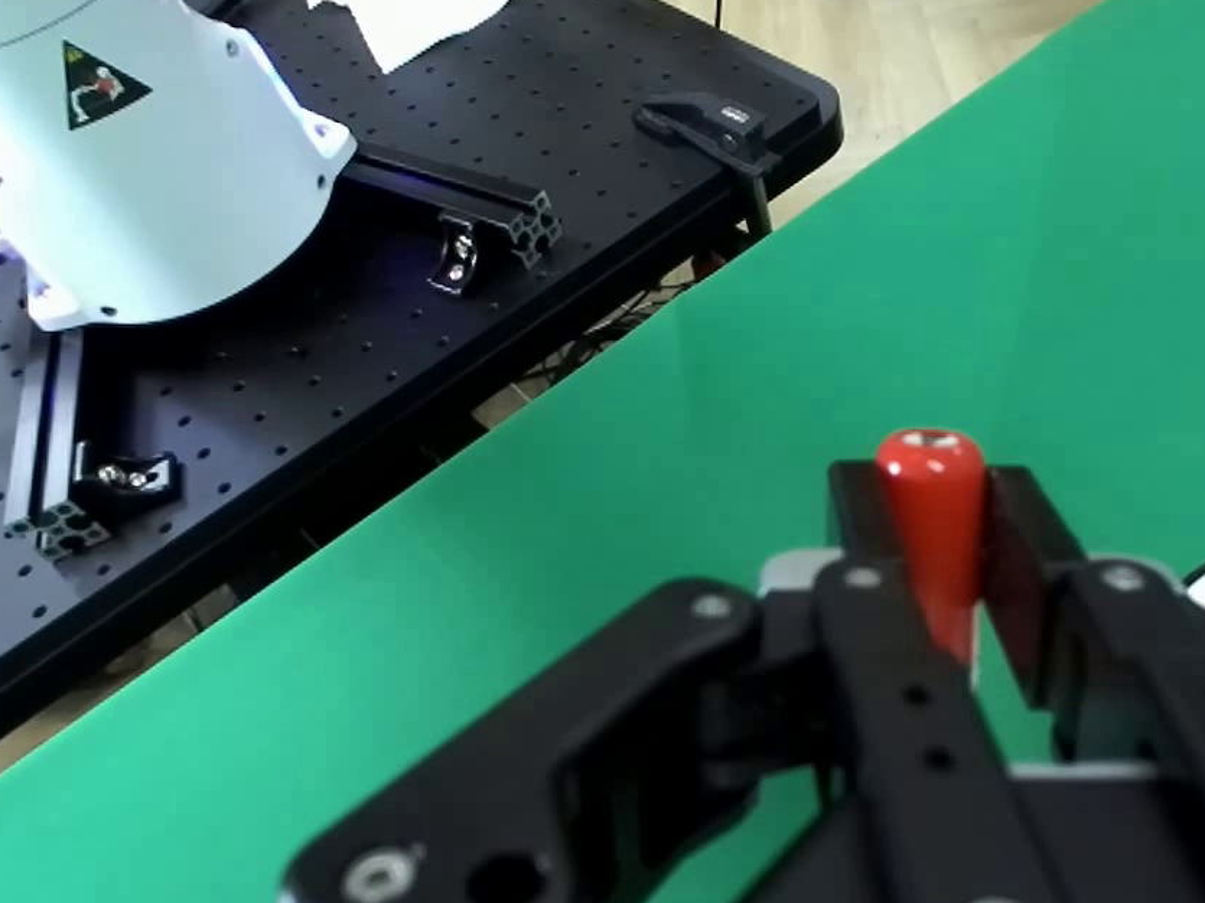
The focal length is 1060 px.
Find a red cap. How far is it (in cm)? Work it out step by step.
Pixel: (931, 462)
Endpoints: (921, 429), (973, 619)
Apparent size = √((973 − 921)² + (619 − 429)²) = 197 px
Actual size ≈ 3.2 cm
Distance from the camera = focal length × actual size / apparent size = 1060 × 3.2 / 197 = 17.2 cm
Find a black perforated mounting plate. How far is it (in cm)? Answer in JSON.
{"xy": [270, 382], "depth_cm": 52.8}
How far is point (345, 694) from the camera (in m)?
0.41
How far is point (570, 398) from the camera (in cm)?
48.0
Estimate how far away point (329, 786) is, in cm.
38.4
